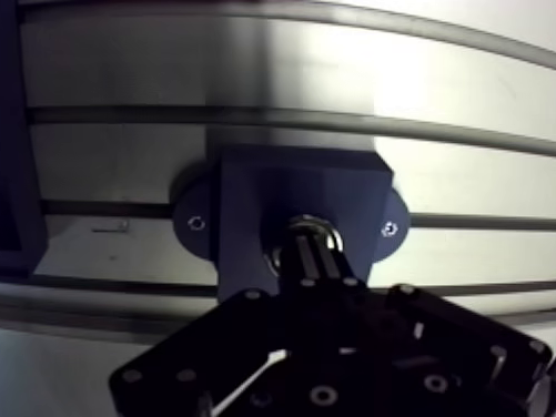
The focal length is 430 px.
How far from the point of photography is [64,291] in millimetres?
227

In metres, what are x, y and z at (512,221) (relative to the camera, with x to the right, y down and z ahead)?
(0.147, 0.007, 0.237)

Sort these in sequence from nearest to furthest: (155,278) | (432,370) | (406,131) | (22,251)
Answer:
(432,370)
(22,251)
(406,131)
(155,278)

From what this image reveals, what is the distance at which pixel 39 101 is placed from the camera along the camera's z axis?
172 millimetres

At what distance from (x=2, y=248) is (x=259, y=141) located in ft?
0.448

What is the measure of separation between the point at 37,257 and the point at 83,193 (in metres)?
0.041

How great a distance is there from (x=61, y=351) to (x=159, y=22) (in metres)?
0.202

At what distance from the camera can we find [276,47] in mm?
174

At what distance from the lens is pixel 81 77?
0.558ft

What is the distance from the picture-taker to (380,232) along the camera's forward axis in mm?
195

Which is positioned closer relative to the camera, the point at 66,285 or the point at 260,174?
the point at 260,174

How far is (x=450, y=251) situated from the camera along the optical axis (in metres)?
0.237

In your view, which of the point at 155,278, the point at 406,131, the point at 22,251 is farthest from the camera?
the point at 155,278

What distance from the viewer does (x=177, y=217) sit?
198 mm

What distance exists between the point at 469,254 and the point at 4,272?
0.855 feet

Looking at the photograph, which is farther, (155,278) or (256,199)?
(155,278)

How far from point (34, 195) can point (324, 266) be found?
0.143 metres

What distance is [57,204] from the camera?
0.666 feet

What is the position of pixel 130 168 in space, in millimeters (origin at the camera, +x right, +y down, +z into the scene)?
(-70, -19, 193)

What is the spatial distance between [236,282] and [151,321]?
7.7cm

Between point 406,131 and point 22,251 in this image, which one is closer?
point 22,251

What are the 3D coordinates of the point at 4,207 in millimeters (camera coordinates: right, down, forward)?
(-139, -1, 186)

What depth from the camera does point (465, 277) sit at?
24.8 cm
